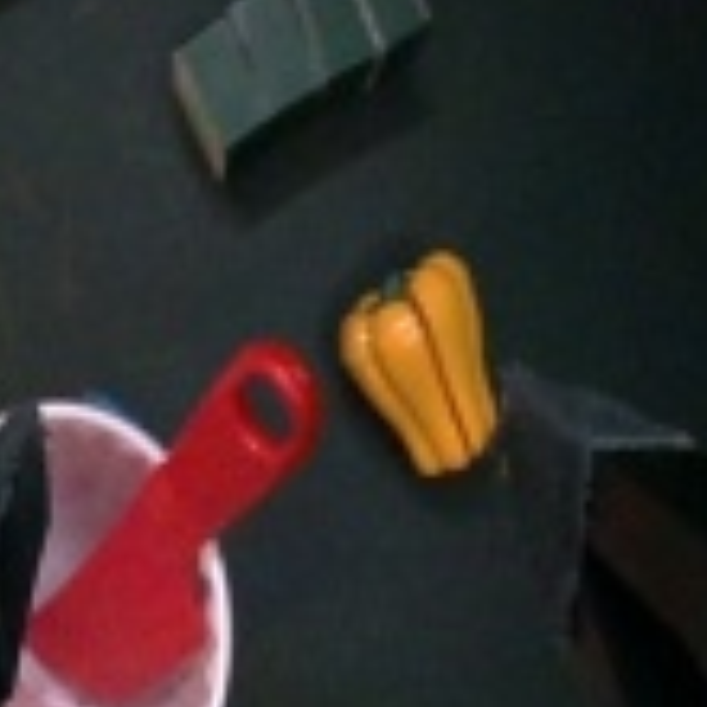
the camera and the dark block at <298, 48> less than 50 cm apart?
[A] Yes [B] No
[A]
Report the point-to-point distance between pixel <22, 61> and the dark block at <298, 48>.
[A] 11.9 cm [B] 6.4 cm
[A]
I wonder if the orange pepper at <427, 356> is further away from the camera than pixel <459, 163>.
[A] Yes [B] No
[B]
What's the depth of pixel <408, 151> in this frame?
[A] 42.9 cm [B] 82.8 cm
[A]
Pixel <22, 61> is how far from the camera?
[A] 17.2 cm [B] 11.2 cm [C] 26.5 cm [D] 40.7 cm
[D]
Please report the distance between the lens and pixel <163, 286>.
[A] 40.8 cm [B] 82.9 cm
[A]
Please tell me the depth of pixel <176, 369> as seen from the camera.
[A] 24.2 cm [B] 40.5 cm
[B]
Quick sanity check: pixel <9, 356> more than 20 cm out from the camera?
[A] No [B] Yes
[B]
